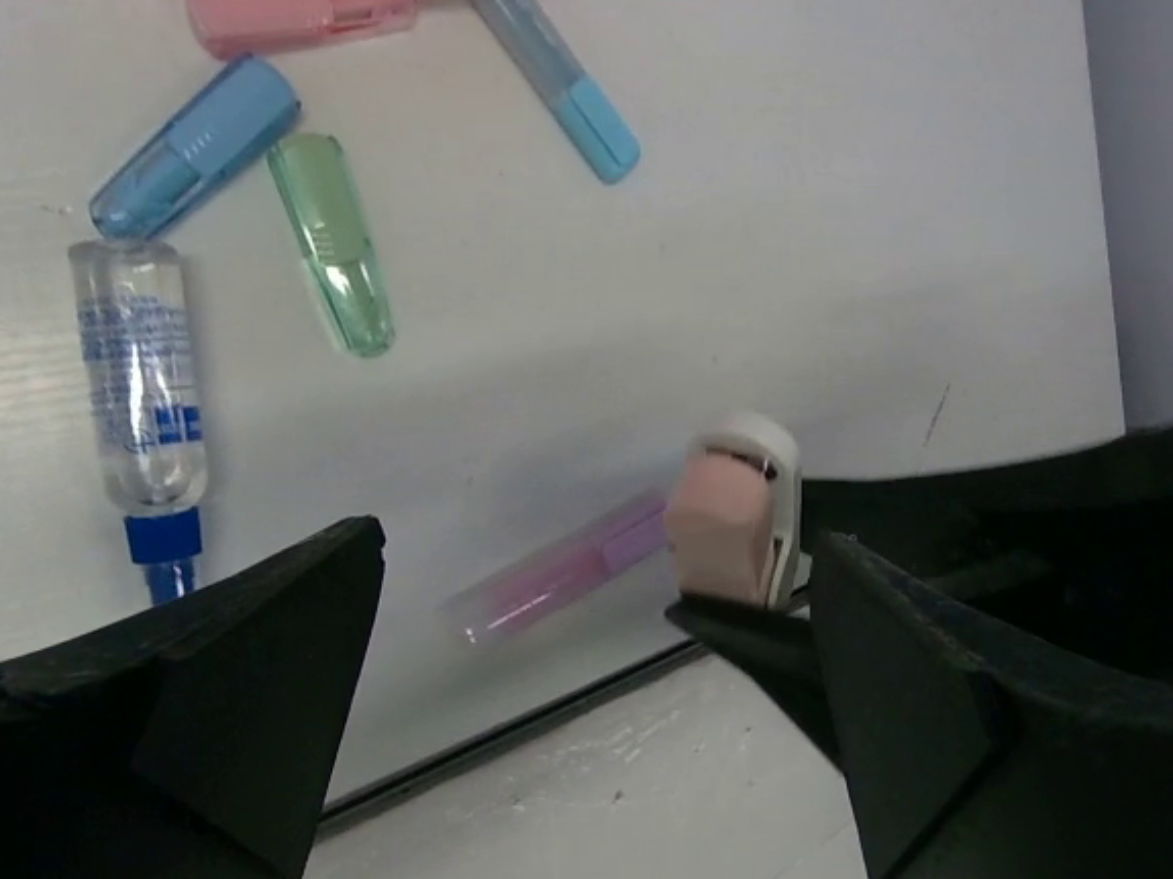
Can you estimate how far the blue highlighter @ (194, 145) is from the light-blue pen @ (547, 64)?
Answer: Roughly 15.0 cm.
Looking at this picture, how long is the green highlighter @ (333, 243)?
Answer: Roughly 8.6 cm.
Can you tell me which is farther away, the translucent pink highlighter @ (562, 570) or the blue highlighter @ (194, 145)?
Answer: The translucent pink highlighter.
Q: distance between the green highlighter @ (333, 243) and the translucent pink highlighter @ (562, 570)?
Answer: Roughly 16.9 cm.
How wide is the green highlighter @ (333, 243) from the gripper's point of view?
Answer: Roughly 2.6 cm.
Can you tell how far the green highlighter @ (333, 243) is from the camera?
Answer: Roughly 30.2 cm.
